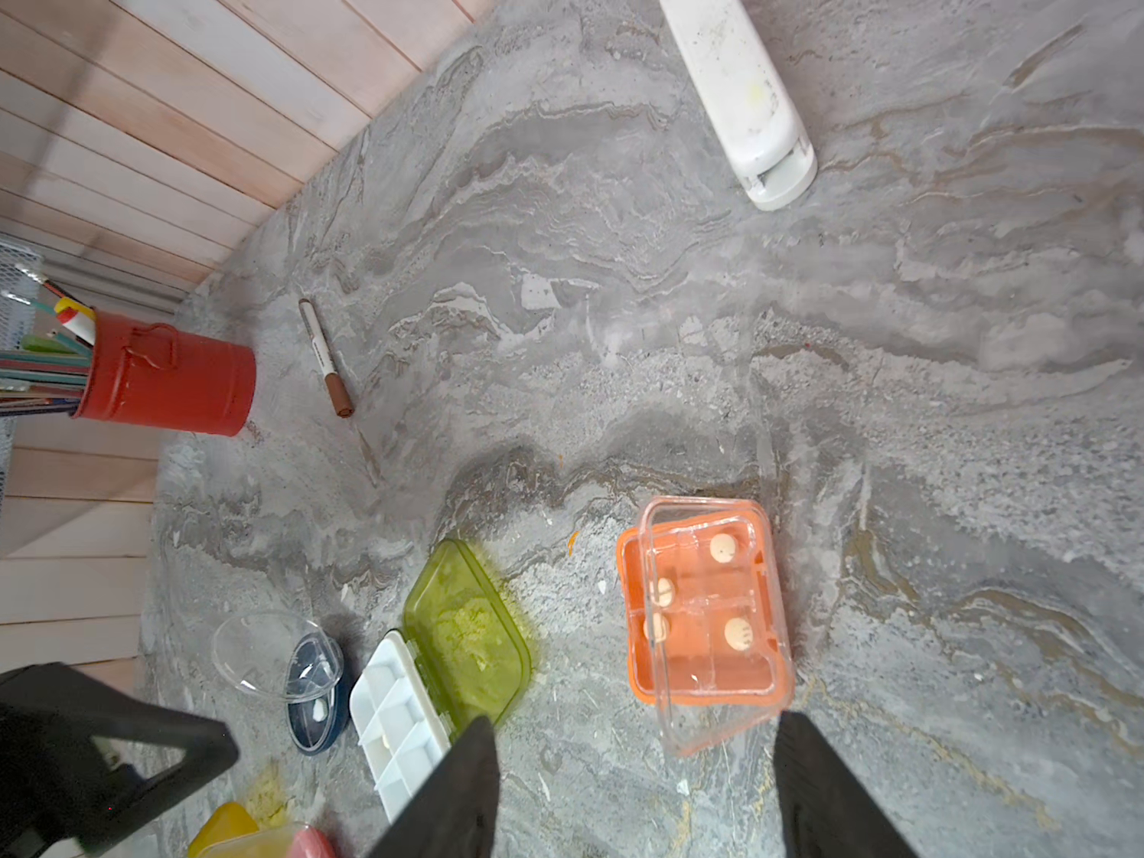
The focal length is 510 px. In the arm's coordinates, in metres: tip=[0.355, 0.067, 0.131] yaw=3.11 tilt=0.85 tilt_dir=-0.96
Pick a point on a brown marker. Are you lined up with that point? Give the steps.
Brown marker: at (324, 358)
Going straight down, the gripper lands at: (825, 650)
Error right in the image ≈ -0.391 m
Error up in the image ≈ 0.178 m
Image right, in the arm's axes = (cos(yaw), sin(yaw)) = (cos(3.11), sin(3.11)) = (-1.000, 0.032)
Image up, in the arm's axes = (-sin(yaw), cos(yaw)) = (-0.032, -1.000)
Move = error right * image right + error up * image up = -0.391 * (-1.000, 0.032) + 0.178 * (-0.032, -1.000) = (0.385, -0.191) m
New position = tip + move = (0.355, 0.067) + (0.385, -0.191) = (0.740, -0.124) m
Length of the move = sqrt(0.385^2 + (-0.191)^2) = 0.430 m
Lined up (within 0.02 m)? 0.430 >= 0.02, so no
